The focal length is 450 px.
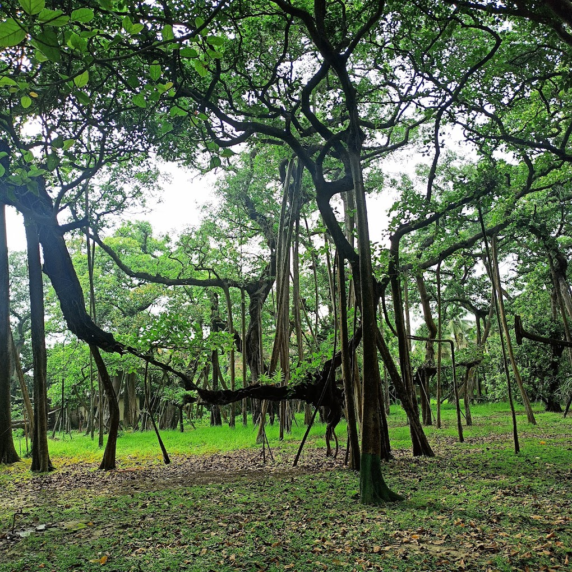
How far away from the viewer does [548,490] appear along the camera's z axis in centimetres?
429

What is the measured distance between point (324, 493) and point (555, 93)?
7.25 m

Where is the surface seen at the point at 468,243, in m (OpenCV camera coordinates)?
(3.92, -0.92, 9.71)

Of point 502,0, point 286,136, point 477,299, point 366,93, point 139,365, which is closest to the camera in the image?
point 502,0

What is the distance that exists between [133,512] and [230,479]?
1827 millimetres

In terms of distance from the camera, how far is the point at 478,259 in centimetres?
1431

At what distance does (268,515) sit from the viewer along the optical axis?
13.3 feet

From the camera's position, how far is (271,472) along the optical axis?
6379 mm

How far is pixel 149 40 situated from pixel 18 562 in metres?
4.26

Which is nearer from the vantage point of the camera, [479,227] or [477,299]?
[479,227]

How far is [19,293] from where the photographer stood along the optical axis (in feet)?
72.3

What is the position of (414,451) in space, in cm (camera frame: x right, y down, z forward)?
(188, 242, 663)

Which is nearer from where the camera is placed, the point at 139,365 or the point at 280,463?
the point at 280,463

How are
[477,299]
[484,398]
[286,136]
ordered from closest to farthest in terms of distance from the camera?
[286,136], [477,299], [484,398]

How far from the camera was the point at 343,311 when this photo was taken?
5.50m

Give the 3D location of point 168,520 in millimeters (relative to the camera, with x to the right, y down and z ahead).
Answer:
(-1071, 2139, 4117)

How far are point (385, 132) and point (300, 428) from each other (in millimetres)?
8151

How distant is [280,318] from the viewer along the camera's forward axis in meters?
7.38

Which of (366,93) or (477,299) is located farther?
(477,299)

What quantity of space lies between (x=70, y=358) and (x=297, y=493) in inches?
582

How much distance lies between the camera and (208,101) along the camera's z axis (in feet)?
18.9

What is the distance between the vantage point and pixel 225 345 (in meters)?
7.72

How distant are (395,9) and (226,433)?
10.8 metres
